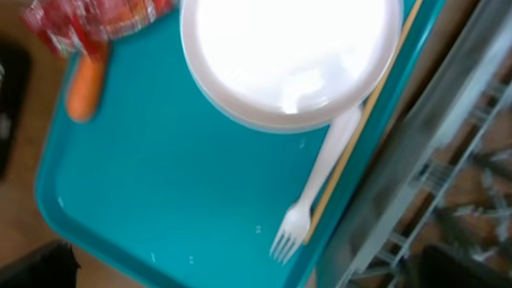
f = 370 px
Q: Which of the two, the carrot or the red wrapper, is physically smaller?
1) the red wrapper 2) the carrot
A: 2
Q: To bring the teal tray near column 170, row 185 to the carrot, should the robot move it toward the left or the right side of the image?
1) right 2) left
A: 2
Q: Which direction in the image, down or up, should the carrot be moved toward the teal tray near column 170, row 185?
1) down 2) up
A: 1
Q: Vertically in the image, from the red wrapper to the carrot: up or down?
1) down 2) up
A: 1
